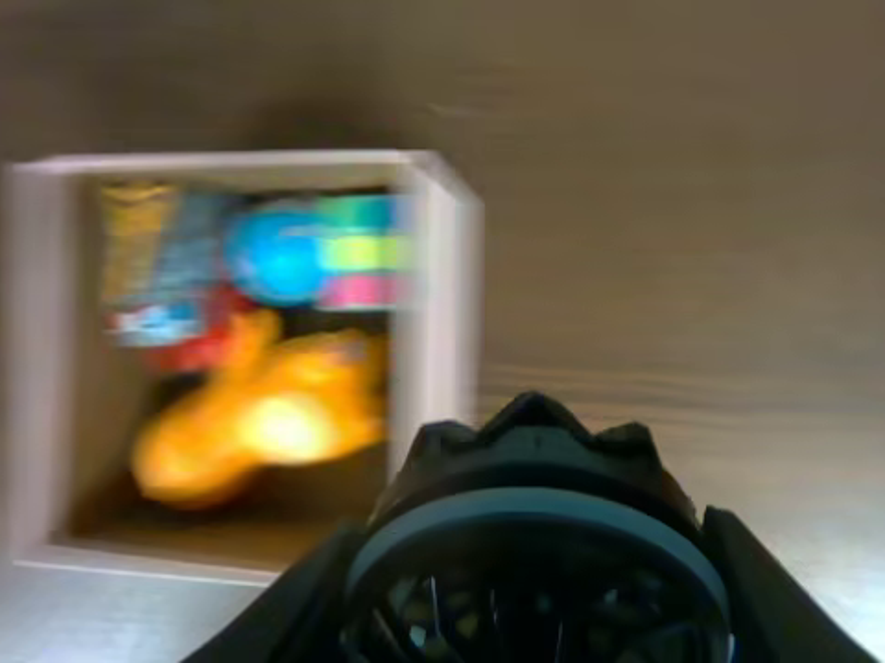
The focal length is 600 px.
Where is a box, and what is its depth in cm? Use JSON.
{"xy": [85, 525], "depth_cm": 30.5}
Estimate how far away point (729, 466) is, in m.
0.33
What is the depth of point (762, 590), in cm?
6.4
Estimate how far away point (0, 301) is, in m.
0.39
